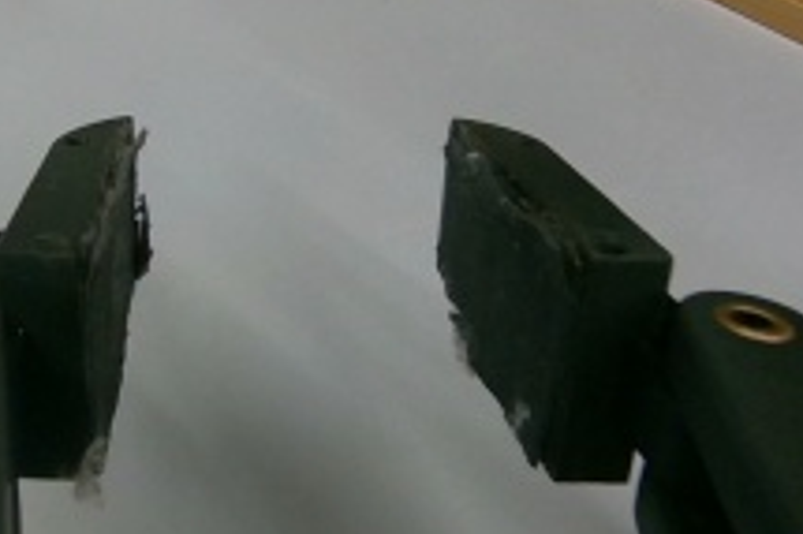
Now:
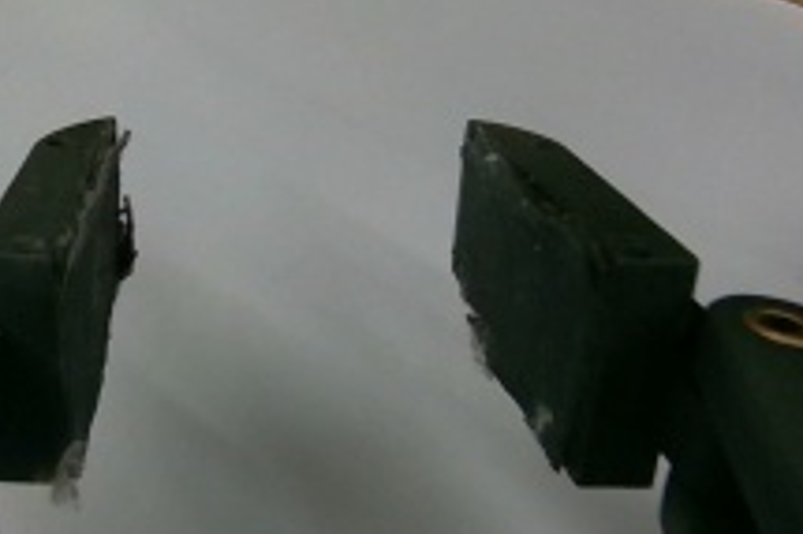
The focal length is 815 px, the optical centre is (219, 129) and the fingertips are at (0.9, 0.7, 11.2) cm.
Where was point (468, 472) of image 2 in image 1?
[456, 478]
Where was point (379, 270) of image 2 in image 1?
[370, 276]
